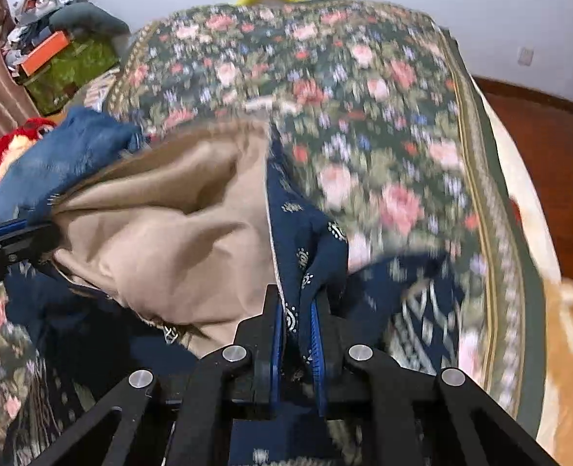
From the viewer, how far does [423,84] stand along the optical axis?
0.40 meters

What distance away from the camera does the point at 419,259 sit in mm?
205

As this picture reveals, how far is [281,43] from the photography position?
491mm

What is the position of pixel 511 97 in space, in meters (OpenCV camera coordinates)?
(1.183, -0.699, 1.115)

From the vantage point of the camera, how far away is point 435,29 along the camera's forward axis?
0.50 metres

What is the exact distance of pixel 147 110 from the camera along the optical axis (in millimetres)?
502

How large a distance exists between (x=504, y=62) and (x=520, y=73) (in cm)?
12.4

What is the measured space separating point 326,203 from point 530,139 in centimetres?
131.5

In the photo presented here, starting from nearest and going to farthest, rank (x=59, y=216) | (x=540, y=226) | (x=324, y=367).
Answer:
1. (x=324, y=367)
2. (x=59, y=216)
3. (x=540, y=226)

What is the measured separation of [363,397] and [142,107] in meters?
0.60

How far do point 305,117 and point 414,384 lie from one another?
0.31 m

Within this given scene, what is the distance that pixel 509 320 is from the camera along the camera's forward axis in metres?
0.19

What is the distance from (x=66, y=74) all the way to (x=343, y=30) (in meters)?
1.47

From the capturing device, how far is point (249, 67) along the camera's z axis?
0.50 metres

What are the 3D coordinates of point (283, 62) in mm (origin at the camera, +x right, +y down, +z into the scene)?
(-6, -288, 447)

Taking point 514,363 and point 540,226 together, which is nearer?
point 514,363

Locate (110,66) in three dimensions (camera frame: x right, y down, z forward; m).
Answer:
(-1.054, -0.969, 1.342)

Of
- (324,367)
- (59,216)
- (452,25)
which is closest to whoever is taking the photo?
(324,367)

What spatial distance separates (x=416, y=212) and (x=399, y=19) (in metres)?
0.48

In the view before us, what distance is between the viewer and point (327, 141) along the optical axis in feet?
1.03

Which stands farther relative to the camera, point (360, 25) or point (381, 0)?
point (381, 0)

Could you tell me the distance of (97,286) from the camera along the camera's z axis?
0.16 m
